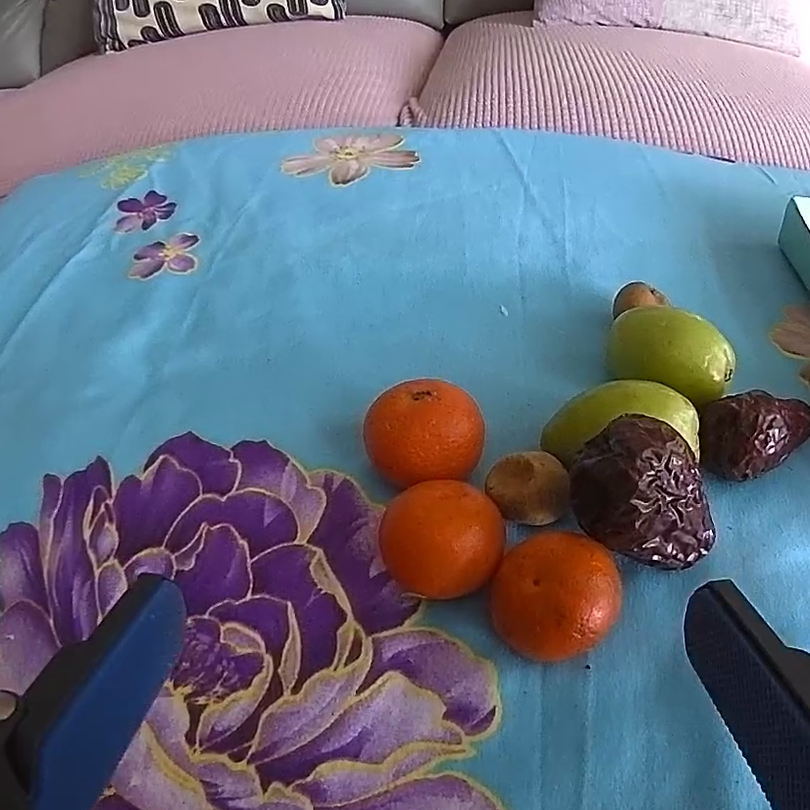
**Question:** Taking the large wrinkled dark-brown date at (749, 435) as the fixed target, in which direction, right or left, must the orange at (444, 532) travel within the frame?
Options: right | left
**Answer:** right

**Question:** From this view, does the orange at (444, 532) appear wider than 5 centimeters?
Options: No | Yes
**Answer:** No

